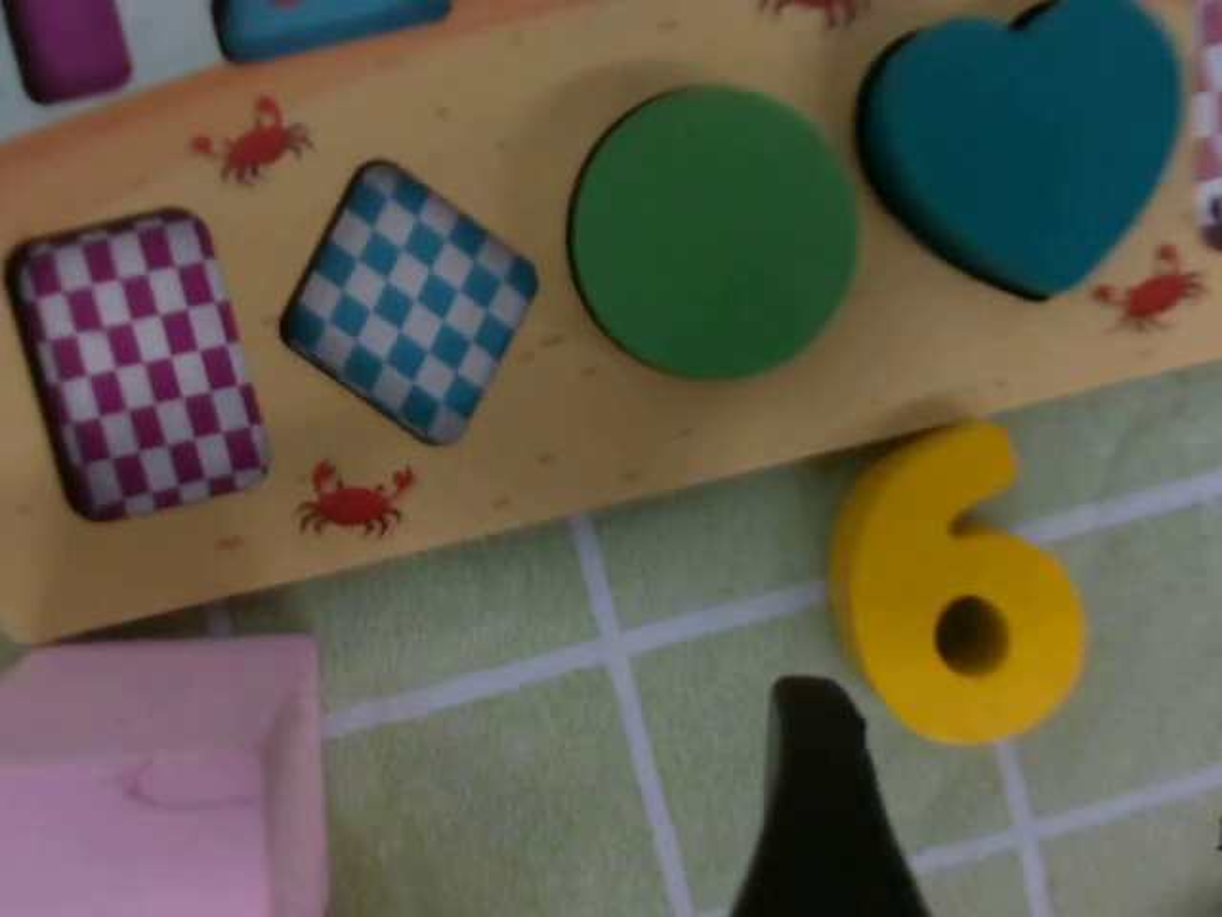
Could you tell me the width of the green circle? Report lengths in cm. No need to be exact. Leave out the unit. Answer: 4
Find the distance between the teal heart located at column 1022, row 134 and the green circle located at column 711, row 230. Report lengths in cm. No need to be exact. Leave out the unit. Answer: 4
